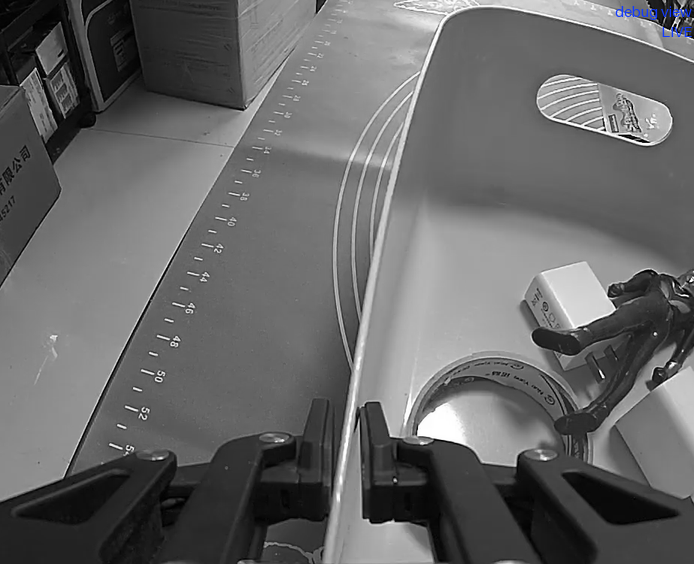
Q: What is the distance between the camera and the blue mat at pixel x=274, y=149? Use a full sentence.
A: The range from the camera to the blue mat at pixel x=274, y=149 is 348 millimetres.
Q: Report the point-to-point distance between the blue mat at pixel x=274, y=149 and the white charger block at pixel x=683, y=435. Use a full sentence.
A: A straight line from the blue mat at pixel x=274, y=149 to the white charger block at pixel x=683, y=435 would be 282 millimetres long.
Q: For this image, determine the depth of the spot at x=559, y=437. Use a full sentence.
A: In this image, the depth of the spot at x=559, y=437 is roughly 239 millimetres.
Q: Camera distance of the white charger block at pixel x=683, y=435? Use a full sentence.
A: The white charger block at pixel x=683, y=435 lies at roughly 201 millimetres from the camera.
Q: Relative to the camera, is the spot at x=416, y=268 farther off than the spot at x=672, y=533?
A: yes
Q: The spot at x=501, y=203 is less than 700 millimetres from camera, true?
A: yes
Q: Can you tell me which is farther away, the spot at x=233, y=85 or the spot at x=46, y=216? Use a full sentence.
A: Comparing the spot at x=46, y=216 and the spot at x=233, y=85, the more distant object is the spot at x=233, y=85.
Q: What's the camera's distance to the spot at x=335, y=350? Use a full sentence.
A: The spot at x=335, y=350 appears at a camera distance of 268 millimetres.
